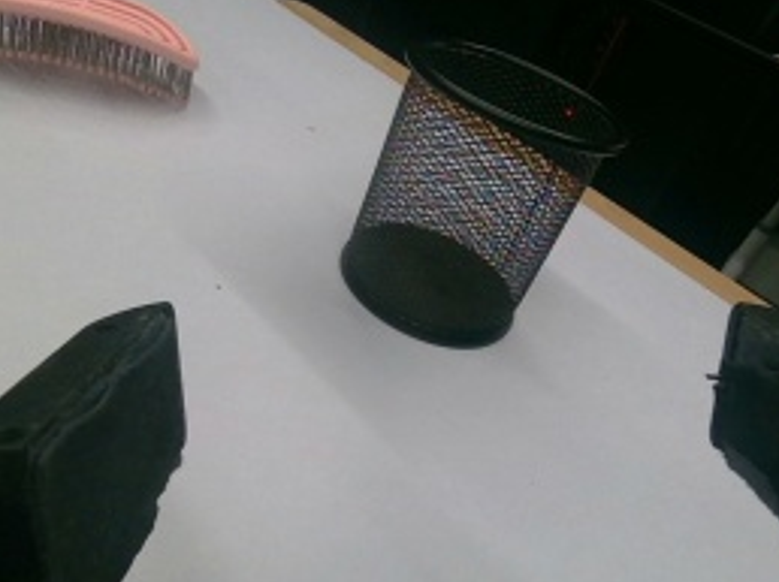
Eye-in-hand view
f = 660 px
In the real world, how wide is the cup? I need it in centimeters. Answer in a sentence.

The span of the cup from edge to edge is 7.4 cm.

How long is the cup? I need it in centimeters. Answer in a sentence.

In the real world, the longest dimension of the cup is about 12.4 cm.

What's the spatial distance between the cup near column 499, row 146 and the brush near column 25, row 16? I need it in centimeters. Answer in a sentence.

The distance of the cup near column 499, row 146 from the brush near column 25, row 16 is about 25.2 cm.

